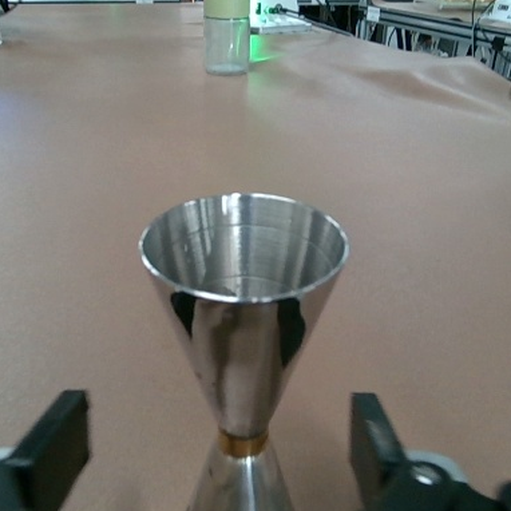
### Looking down the gripper's axis, how far ahead of the tips is the steel jigger @ 244,285?
About 1.3 centimetres

### The gripper should point straight at the steel jigger @ 244,285. How far must it move in each in-plane direction?
Right: 0.7 centimetres; up: 3.6 centimetres

